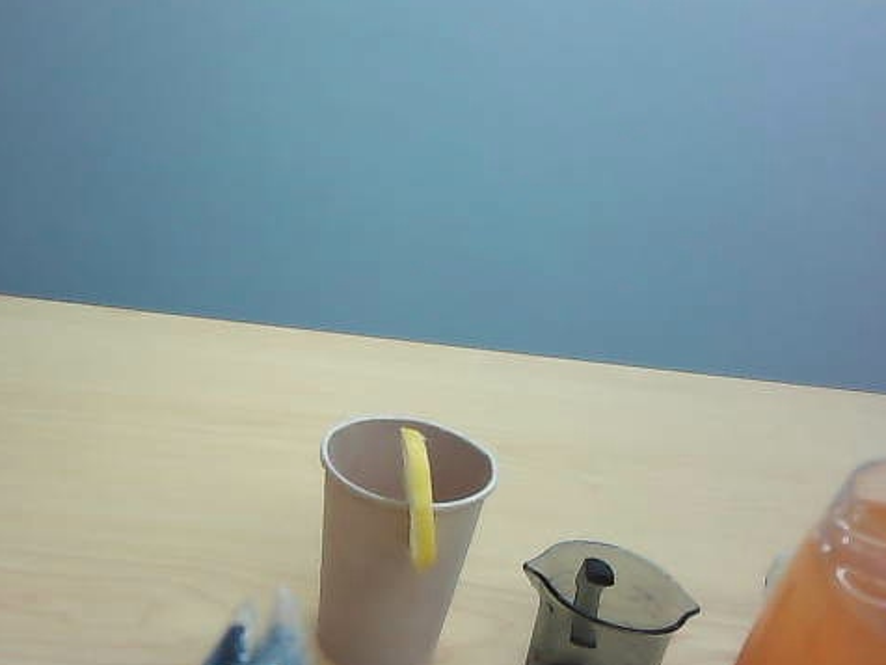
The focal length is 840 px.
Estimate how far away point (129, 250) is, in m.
0.726
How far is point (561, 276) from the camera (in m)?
0.744
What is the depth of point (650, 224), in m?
0.731
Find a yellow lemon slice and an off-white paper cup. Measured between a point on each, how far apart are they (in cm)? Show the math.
Yellow lemon slice: pixel (417, 494), depth ≈ 31.0 cm
Off-white paper cup: pixel (404, 554), depth ≈ 33.9 cm
Difference across the image ≈ 3.0 cm
Depth difference = 33.9 − 31.0 = 2.9 cm
Total distance = √(difference across the image² + depth difference²) = √(3.0² + 2.9²) = 4.2 cm
